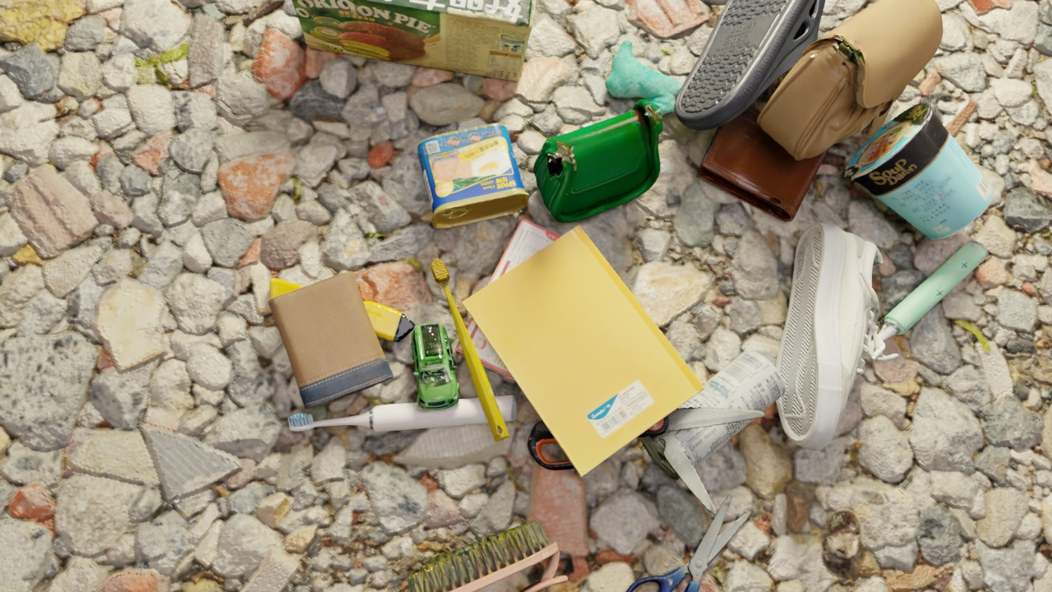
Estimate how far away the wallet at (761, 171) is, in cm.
83.6
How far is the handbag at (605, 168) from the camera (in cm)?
76.7
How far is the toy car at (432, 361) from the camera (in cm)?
74.0
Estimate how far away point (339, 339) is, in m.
0.72
